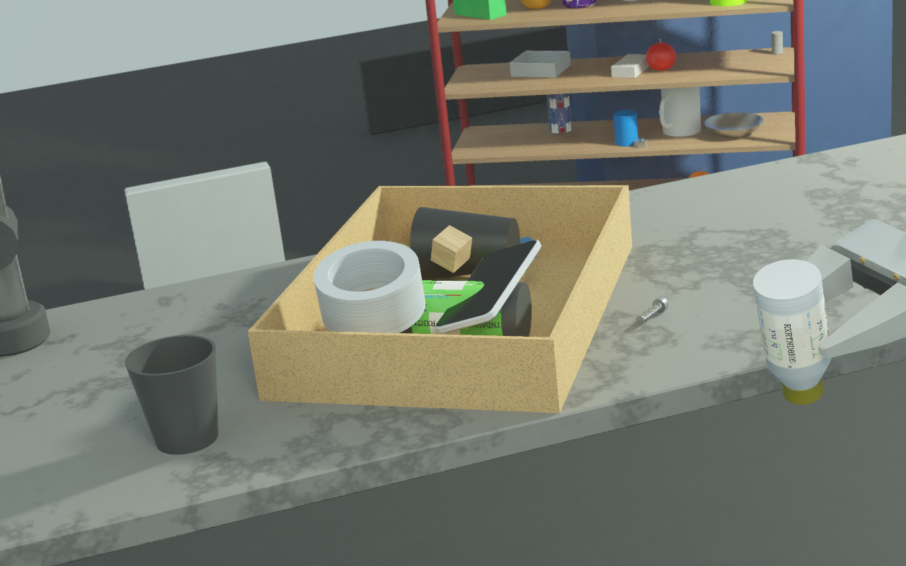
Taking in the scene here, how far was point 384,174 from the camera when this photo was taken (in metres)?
4.327

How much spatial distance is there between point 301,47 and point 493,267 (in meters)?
4.462

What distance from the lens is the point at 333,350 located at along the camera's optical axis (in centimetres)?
141.3

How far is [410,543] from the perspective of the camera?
2.528 meters

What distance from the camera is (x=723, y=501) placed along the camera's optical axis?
2.546 m

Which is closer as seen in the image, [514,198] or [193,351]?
[193,351]

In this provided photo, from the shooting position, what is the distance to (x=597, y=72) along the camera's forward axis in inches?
132.48

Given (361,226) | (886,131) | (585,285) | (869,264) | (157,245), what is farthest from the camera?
(886,131)

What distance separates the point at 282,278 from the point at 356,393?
1.160ft

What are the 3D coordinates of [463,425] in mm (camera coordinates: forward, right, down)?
(1371, 9, 131)

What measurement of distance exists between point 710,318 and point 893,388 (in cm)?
145.4

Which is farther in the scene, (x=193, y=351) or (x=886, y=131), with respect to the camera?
(x=886, y=131)

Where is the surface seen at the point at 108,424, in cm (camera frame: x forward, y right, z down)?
(144.6, -33.3, 13.7)

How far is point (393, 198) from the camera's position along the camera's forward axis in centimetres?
177.6

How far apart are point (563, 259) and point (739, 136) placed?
170.4 centimetres

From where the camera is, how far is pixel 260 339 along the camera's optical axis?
4.695 ft

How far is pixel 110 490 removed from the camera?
1328 mm

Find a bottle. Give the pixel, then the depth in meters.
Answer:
(793, 327), 1.054 meters

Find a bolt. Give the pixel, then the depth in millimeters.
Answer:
(656,307), 1539 millimeters
